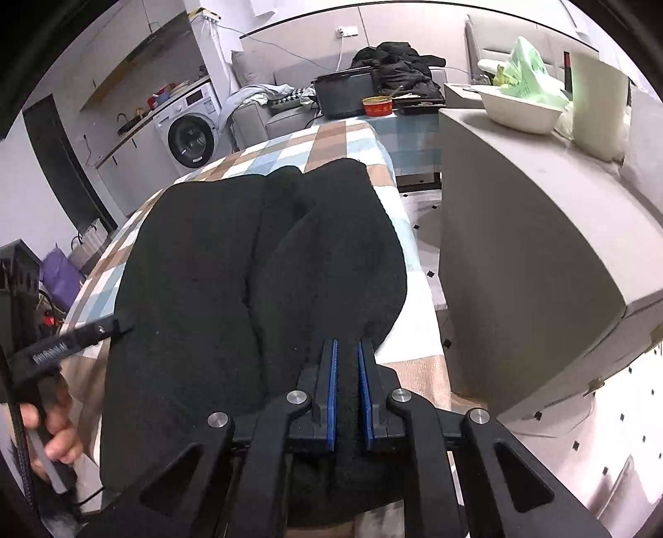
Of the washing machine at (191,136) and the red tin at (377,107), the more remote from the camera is the washing machine.
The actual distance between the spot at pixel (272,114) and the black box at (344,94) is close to 96.7 cm.
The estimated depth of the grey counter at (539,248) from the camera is 20.1 cm.
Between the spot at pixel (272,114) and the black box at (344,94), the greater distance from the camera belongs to the spot at pixel (272,114).
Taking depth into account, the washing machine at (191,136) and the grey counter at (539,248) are 249.9 cm apart.
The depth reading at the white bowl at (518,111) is 24.3 cm.
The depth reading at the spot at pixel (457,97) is 55.7 cm.
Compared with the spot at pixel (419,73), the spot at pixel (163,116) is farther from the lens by 32.0 cm.
